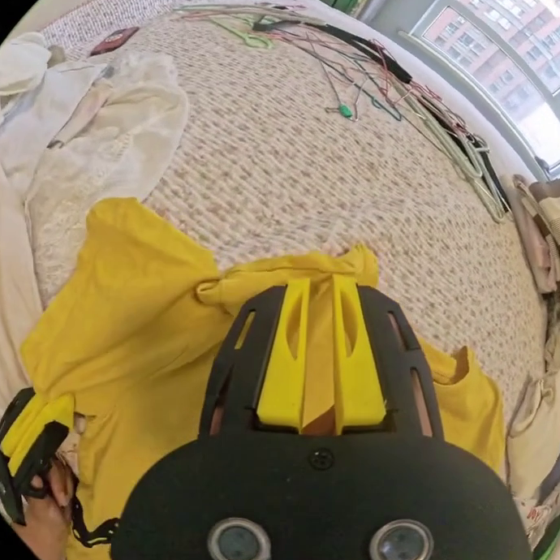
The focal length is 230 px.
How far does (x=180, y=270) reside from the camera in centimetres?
17.1

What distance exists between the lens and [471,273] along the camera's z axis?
12.74 inches

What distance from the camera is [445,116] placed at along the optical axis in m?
0.457

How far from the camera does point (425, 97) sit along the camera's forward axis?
47.8cm

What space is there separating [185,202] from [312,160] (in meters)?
0.190

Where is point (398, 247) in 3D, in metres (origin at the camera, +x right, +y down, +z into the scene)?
(0.168, -0.049, 0.295)

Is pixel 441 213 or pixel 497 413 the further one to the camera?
pixel 441 213

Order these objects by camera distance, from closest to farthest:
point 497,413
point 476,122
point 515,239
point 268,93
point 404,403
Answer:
point 404,403 < point 497,413 < point 268,93 < point 515,239 < point 476,122

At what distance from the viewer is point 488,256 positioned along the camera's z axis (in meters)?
0.354

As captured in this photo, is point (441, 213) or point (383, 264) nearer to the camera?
point (383, 264)

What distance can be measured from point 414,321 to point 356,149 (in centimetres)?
29.9

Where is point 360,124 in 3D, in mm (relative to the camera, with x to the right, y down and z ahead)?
(146, -308, 369)

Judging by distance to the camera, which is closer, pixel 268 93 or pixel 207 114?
pixel 207 114

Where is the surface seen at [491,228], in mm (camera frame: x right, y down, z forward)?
(505, -132, 387)

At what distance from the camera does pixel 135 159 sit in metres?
0.223

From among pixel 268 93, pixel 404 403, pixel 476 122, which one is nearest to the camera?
pixel 404 403

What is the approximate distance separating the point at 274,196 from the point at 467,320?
0.363m

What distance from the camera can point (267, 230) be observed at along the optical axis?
259 mm

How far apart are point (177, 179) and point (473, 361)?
469 mm

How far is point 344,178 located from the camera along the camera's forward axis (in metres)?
0.316

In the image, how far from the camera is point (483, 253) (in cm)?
35.2

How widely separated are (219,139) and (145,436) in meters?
0.353

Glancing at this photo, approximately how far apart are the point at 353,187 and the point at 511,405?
0.542 metres
